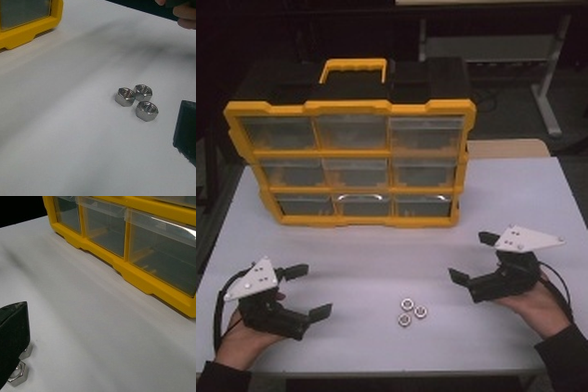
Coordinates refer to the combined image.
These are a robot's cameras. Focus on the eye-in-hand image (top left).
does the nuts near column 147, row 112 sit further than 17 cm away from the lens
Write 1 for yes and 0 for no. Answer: 1
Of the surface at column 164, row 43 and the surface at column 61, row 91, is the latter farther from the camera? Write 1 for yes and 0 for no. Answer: 0
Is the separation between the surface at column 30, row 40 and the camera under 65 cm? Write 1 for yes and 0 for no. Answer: 1
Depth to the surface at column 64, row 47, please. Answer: 32.7 cm
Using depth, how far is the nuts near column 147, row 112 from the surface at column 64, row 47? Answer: 17.2 cm
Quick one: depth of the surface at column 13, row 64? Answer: 26.0 cm
